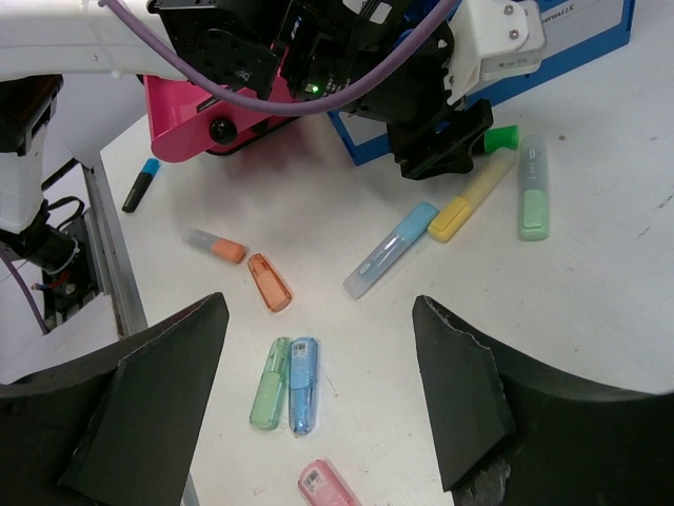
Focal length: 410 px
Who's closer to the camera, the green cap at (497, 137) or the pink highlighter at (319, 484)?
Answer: the pink highlighter
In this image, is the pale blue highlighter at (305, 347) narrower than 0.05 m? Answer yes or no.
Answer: yes
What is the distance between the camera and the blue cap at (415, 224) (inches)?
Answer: 15.9 in
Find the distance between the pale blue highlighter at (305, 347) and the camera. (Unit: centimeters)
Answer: 38.4 cm
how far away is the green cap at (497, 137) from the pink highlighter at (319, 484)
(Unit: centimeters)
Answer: 36.1 cm
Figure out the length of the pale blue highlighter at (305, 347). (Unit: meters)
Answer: 0.085 m
